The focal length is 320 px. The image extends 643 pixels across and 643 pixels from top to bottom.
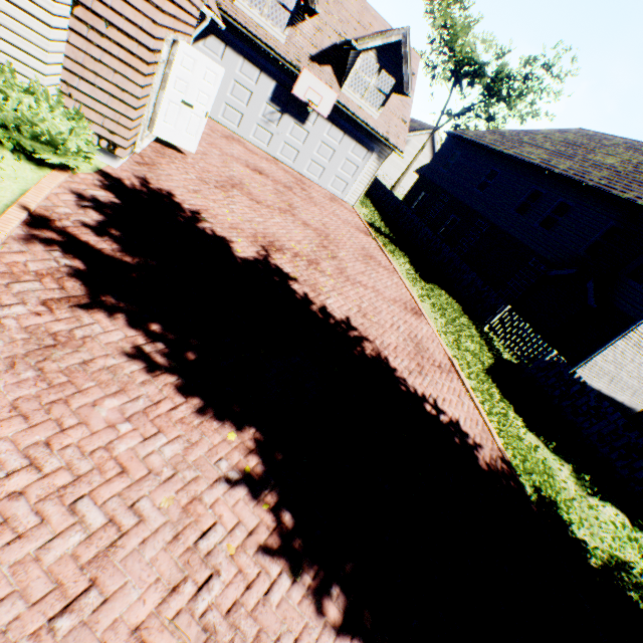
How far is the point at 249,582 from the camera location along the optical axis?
323cm

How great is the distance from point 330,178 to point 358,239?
517 centimetres

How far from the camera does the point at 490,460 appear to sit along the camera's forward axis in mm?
7207

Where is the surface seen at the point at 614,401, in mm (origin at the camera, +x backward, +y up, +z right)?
(-15516, -3855, 14134)

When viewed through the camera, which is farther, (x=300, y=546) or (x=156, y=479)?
(x=300, y=546)

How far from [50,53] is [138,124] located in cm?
157

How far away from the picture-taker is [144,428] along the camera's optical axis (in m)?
3.59

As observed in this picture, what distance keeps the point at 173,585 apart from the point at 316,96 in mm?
16214

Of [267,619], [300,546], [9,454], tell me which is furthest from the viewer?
[300,546]

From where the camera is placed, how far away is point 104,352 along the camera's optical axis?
389cm

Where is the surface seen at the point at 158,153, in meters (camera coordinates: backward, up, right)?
(-8.26, 4.32, -4.19)

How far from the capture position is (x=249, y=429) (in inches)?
170

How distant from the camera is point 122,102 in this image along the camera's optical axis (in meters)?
5.84

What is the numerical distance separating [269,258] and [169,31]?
4571mm

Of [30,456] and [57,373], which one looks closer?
[30,456]

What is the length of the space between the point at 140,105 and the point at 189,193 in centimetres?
191

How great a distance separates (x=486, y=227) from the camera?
19.4 meters

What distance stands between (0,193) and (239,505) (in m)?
5.44

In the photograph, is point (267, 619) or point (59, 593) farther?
point (267, 619)

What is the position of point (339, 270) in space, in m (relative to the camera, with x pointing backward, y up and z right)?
(-9.57, 1.51, 0.52)

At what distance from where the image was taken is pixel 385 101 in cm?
1489

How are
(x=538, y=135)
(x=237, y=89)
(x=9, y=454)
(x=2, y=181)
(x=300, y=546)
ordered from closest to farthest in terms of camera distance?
(x=9, y=454), (x=300, y=546), (x=2, y=181), (x=237, y=89), (x=538, y=135)

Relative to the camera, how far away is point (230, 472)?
3.82m
